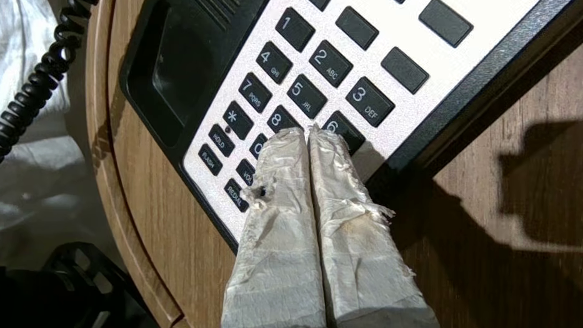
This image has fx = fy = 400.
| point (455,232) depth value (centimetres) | 16.6 |
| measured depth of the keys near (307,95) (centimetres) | 14.6 |
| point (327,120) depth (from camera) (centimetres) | 14.3 |
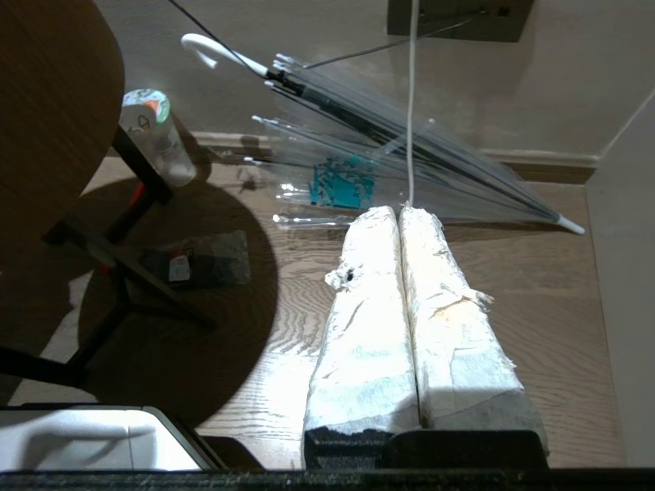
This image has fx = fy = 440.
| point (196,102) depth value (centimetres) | 79.7 |
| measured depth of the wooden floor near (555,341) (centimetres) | 74.2 |
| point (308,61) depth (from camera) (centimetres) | 66.1 |
